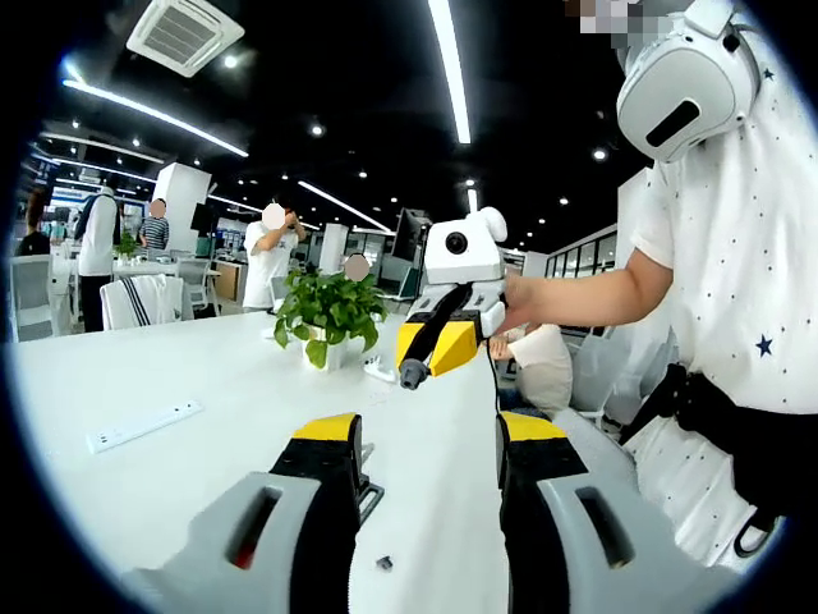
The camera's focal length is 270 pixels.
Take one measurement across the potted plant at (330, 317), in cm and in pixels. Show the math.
True span ≈ 28.0 cm
Opposite edges: (326, 369), (335, 273)
Span in the image = √((335 − 326)² + (369 − 273)²) = 96 px
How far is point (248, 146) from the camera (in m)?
3.11
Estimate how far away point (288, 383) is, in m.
0.60
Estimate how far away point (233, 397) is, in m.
0.46
